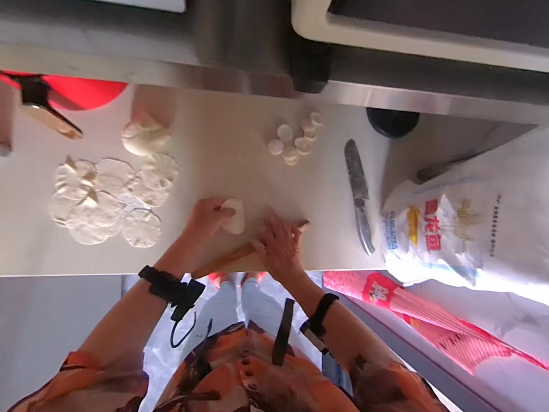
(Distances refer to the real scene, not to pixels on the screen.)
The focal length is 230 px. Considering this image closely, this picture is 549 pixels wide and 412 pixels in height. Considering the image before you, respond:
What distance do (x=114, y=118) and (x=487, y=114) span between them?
763 millimetres

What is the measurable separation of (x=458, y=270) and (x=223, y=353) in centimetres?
45.0

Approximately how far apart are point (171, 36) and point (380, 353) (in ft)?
2.33

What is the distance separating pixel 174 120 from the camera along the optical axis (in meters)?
0.54

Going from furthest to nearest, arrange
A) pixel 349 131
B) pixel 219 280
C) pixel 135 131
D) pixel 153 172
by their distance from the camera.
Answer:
pixel 219 280, pixel 349 131, pixel 153 172, pixel 135 131

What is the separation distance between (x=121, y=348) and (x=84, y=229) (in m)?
0.31

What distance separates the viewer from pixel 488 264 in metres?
0.33

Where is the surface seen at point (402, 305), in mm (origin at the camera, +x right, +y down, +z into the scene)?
(381, 297, 689)

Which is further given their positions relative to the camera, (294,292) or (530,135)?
(294,292)

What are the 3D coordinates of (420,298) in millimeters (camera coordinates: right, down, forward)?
(412, 261, 652)

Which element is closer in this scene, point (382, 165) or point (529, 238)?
point (529, 238)

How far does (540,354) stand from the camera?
424mm

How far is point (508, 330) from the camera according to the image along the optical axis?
465 mm

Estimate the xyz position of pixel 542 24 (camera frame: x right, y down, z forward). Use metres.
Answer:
(0.375, -0.254, 0.325)

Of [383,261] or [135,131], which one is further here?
[383,261]

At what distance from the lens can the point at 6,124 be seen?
19.82 inches

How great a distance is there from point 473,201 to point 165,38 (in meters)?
0.67

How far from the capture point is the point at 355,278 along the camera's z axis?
0.94m

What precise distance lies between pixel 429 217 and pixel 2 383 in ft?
3.17

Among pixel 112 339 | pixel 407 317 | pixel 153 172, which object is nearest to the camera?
pixel 112 339

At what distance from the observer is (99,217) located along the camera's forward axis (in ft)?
1.66

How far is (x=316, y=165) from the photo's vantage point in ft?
1.97

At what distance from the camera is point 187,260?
0.44m
